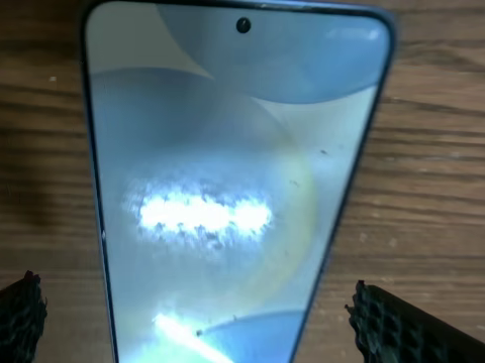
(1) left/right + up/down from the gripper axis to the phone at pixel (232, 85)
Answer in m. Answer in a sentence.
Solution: To center the phone at pixel (232, 85) on the tool axis, the gripper moves 0.010 meters to the right and 0.057 meters up.
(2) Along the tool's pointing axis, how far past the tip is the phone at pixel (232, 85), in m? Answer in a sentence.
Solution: The fingertips would draw even with the phone at pixel (232, 85) after a forward move of 0.021 meters.
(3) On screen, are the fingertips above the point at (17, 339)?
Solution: Yes.
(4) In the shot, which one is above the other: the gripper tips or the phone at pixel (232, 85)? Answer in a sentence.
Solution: In the shot, the phone at pixel (232, 85) is above the gripper tips.
